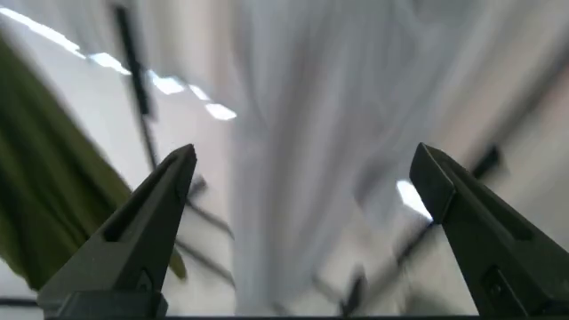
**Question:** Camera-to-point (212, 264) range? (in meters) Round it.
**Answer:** 0.96 meters

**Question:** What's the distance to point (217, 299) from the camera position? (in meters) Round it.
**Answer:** 0.89 meters

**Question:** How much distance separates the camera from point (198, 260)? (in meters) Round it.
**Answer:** 0.97 meters

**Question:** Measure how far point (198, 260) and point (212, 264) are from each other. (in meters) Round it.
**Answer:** 0.05 meters

